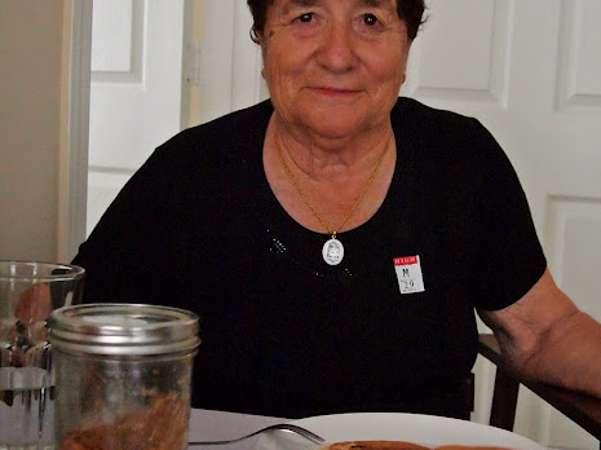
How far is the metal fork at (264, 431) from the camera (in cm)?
106.2
